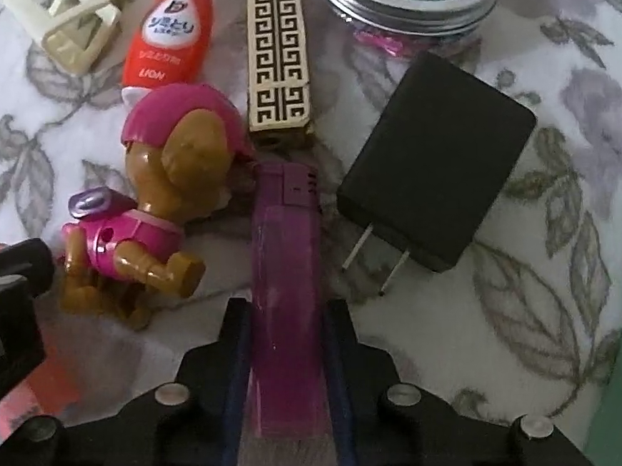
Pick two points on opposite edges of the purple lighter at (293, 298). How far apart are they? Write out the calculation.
Physical span ≈ 1.8 cm
Edges: (253, 300), (321, 298)
Apparent span = √((321 - 253)² + (300 - 298)²) = 68 px
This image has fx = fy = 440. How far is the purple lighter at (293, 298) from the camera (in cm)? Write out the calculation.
Depth = focal length · physical span / apparent span = 440 · 1.8 / 68 = 11.6 cm
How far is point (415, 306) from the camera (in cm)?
12.7
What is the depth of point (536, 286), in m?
0.123
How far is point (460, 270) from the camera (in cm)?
12.9
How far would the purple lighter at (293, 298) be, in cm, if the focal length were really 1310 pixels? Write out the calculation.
Depth = focal length · physical span / apparent span = 1310 · 1.8 / 68 = 34.7 cm
